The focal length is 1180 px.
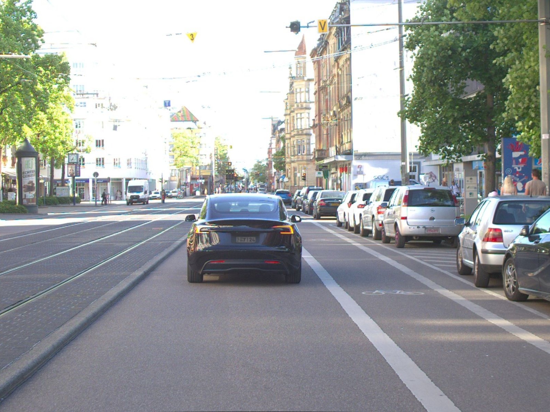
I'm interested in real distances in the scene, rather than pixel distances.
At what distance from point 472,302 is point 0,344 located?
7.58 metres

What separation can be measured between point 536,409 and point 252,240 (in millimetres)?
9526

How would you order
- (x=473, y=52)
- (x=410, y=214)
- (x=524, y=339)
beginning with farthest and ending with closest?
(x=473, y=52)
(x=410, y=214)
(x=524, y=339)

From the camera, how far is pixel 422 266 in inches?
943

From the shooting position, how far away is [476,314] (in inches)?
596

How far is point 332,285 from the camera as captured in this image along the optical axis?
1955cm

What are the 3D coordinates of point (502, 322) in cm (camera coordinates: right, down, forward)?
(275, 140, 1428)

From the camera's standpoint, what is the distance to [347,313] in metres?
15.2

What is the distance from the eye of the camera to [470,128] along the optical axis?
163 feet

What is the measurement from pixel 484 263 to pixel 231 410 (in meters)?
11.1

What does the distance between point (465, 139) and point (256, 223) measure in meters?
28.3

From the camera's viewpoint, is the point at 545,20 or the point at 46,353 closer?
the point at 46,353

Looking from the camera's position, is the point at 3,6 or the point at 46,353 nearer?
the point at 46,353

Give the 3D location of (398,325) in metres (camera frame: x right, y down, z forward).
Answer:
(1.45, 1.40, 13.89)

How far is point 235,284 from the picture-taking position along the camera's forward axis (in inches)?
700

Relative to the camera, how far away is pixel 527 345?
12.1 meters

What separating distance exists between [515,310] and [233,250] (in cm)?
442

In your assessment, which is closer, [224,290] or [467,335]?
[467,335]

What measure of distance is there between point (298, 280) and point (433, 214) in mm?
12159

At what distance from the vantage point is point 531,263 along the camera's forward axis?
51.7ft

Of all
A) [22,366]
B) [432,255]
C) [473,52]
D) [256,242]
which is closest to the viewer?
[22,366]

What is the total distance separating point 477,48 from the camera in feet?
145

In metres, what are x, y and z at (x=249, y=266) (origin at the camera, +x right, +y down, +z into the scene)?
(-0.39, 0.91, 17.75)
